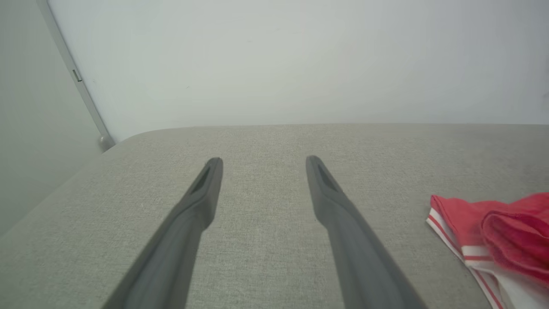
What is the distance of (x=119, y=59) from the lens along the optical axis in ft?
2.05

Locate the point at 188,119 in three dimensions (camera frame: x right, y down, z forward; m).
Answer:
(-0.292, -0.095, 0.713)

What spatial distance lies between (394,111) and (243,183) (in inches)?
21.82

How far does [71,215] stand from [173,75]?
1.592ft

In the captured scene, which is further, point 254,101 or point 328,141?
point 254,101

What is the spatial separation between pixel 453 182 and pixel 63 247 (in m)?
0.49

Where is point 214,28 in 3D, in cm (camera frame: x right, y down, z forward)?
(-16.0, -32.2, 55.7)

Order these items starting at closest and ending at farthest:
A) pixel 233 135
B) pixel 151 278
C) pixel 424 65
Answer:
1. pixel 151 278
2. pixel 233 135
3. pixel 424 65

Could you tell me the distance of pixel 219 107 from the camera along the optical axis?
0.68 m

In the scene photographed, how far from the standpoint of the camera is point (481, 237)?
178 mm

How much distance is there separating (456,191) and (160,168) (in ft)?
1.40

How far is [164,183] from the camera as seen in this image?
0.30m

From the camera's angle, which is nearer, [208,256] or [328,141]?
[208,256]

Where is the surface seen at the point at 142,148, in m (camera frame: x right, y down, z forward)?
(-0.263, 0.002, 0.413)

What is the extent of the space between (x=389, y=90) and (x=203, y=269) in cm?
63.4

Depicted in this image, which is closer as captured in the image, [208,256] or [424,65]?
[208,256]

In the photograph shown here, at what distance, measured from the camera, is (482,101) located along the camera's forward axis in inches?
23.13

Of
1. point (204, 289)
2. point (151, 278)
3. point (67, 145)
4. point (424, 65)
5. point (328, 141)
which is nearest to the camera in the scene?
point (151, 278)

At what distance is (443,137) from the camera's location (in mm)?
380

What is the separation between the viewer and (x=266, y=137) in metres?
0.42

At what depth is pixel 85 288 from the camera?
185 mm

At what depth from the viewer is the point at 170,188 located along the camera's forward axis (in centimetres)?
29.4

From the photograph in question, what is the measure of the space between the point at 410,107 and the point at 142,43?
0.81 m
